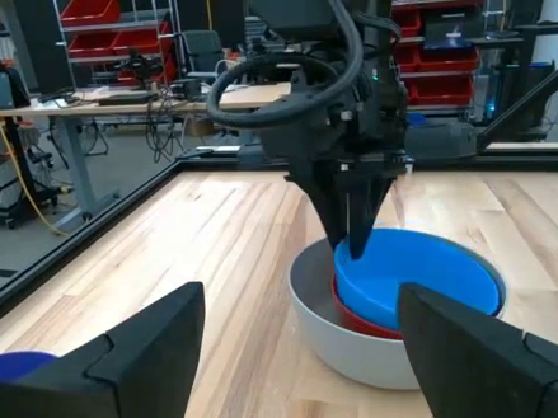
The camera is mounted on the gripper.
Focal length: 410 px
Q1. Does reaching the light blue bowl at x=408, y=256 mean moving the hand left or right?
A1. Right

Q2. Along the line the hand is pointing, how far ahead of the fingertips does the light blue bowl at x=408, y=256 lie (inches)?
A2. 8.8 in

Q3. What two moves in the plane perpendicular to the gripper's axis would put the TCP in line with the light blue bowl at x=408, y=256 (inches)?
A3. Right by 4.3 in and down by 3.2 in

